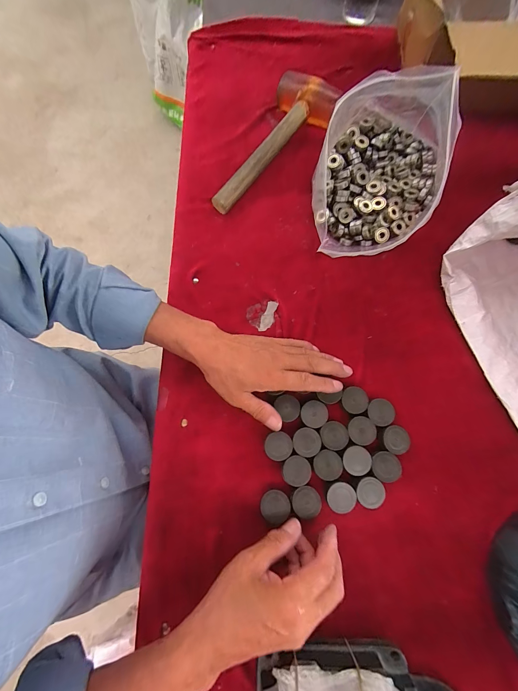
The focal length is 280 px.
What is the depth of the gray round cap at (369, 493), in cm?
32.7
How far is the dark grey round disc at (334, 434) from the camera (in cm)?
33.8
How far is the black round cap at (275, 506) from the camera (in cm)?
31.4
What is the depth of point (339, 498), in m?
0.317
